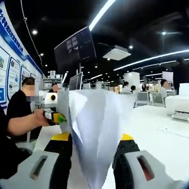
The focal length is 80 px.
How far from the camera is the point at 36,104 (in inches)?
115.86

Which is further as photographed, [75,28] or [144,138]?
[75,28]

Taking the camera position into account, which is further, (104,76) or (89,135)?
(104,76)

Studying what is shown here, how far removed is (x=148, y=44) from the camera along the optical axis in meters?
2.38

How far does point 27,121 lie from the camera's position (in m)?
0.27

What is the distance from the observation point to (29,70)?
97.79 inches

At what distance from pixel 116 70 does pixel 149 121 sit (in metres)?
5.47

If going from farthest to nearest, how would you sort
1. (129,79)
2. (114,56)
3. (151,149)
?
(129,79)
(114,56)
(151,149)

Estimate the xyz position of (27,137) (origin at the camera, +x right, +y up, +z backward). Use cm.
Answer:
(-77.7, -49.8, -62.8)

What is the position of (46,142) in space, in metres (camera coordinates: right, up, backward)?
(-0.201, -0.202, -0.268)

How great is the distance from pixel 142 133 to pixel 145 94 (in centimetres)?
231.3

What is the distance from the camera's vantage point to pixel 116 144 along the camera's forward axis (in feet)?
0.23

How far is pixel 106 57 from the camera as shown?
3381mm

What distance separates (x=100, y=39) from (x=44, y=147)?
3.22 meters

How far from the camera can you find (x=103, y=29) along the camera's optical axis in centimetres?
200.8

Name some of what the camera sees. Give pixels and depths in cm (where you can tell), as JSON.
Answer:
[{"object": "white printer", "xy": [185, 108]}, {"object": "table", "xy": [154, 130], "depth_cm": 32.0}]

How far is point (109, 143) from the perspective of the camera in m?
0.07

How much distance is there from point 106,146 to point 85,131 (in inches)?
1.03
